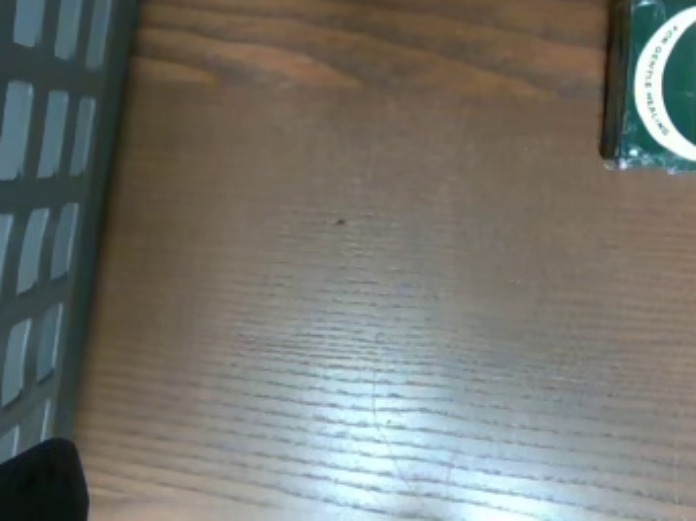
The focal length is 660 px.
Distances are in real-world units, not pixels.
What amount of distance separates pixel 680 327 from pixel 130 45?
9.93 inches

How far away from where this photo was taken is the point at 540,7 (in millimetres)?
250

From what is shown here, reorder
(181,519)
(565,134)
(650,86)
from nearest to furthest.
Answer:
(650,86) < (565,134) < (181,519)

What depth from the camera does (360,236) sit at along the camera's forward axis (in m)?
0.271

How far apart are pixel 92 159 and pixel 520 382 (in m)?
0.192

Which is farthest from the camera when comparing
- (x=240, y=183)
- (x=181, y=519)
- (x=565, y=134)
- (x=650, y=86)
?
(x=181, y=519)

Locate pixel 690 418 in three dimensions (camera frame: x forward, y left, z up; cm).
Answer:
(26.1, -14.1, -6.5)

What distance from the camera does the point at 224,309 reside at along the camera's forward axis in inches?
11.12

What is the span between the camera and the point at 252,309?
28.1cm

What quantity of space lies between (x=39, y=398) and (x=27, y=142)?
3.95 inches

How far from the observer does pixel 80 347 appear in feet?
0.950

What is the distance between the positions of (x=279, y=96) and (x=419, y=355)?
0.121 meters

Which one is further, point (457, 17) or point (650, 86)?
point (457, 17)

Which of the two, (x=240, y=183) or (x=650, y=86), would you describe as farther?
(x=240, y=183)

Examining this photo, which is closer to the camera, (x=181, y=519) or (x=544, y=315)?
(x=544, y=315)

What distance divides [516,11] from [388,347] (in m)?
0.144

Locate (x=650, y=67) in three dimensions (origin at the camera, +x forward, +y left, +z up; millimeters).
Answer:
(224, -107, 68)

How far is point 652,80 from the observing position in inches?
8.85

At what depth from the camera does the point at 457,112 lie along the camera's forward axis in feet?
0.851

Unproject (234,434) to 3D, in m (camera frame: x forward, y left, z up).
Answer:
(0.289, 0.048, -0.075)

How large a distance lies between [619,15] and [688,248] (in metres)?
0.095

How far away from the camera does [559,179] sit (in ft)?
0.843

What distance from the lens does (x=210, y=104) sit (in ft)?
0.895
